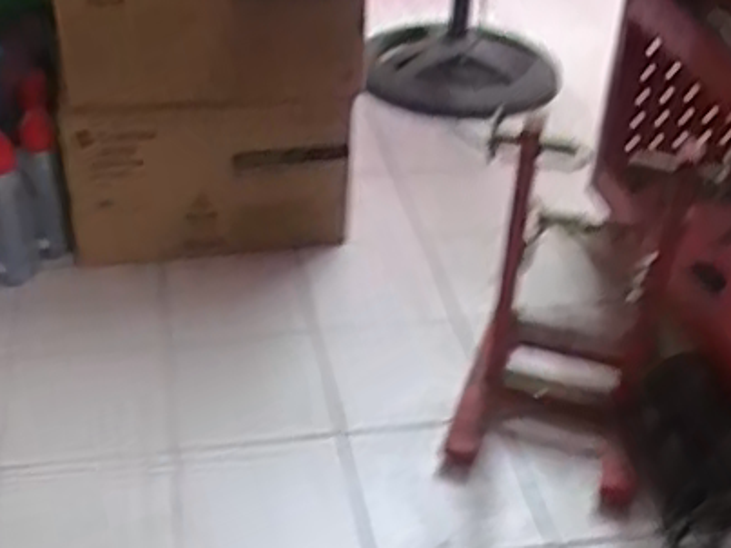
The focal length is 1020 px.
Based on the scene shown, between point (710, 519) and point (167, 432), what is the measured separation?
714 mm

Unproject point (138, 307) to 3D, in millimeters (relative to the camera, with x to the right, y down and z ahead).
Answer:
(-332, 49, 1487)

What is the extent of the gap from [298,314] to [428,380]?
0.205 m

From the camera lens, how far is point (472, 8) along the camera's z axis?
209.7cm

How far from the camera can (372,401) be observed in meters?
1.407

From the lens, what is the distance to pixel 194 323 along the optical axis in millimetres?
1423

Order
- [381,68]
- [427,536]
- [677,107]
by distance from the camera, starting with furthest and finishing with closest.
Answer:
[381,68] > [677,107] > [427,536]

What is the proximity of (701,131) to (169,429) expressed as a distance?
0.960 metres

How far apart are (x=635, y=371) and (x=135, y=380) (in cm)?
65.6

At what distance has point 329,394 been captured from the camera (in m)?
1.398

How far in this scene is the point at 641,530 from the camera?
1169 millimetres

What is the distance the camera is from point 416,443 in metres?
1.238

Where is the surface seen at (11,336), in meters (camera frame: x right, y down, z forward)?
(-0.478, 0.085, 1.367)

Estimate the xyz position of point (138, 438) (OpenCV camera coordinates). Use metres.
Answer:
(-0.298, 0.216, 1.332)

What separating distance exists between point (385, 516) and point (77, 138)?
68.4 centimetres

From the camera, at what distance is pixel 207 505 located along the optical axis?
1209mm

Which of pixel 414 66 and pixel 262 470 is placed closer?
pixel 262 470

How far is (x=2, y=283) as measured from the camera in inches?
57.91

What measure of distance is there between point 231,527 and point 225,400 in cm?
22.5

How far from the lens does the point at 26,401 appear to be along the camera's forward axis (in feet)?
4.312

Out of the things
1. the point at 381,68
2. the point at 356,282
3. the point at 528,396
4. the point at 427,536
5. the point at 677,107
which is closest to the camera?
the point at 427,536

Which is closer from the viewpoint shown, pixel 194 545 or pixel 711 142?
pixel 194 545

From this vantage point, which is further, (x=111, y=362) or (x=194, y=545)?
(x=111, y=362)
